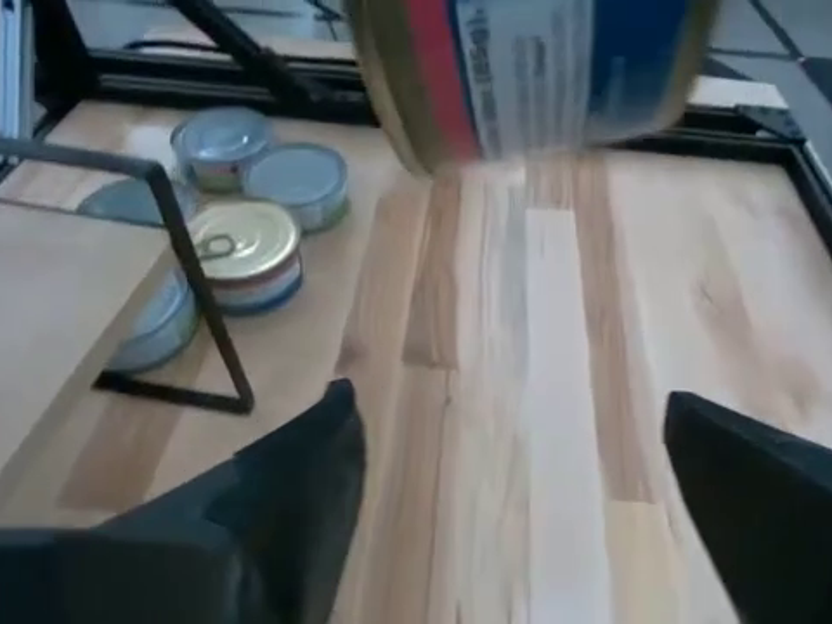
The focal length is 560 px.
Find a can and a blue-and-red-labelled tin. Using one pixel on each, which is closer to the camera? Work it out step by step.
Can: pixel (295, 175), depth ~ 45.8 cm
Blue-and-red-labelled tin: pixel (491, 77), depth ~ 11.9 cm
Depths: 11.9 < 45.8
Answer: blue-and-red-labelled tin
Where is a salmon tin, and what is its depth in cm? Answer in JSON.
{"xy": [122, 201], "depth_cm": 40.3}
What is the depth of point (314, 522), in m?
0.081
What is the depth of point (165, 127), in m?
0.545
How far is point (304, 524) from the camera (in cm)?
7.8
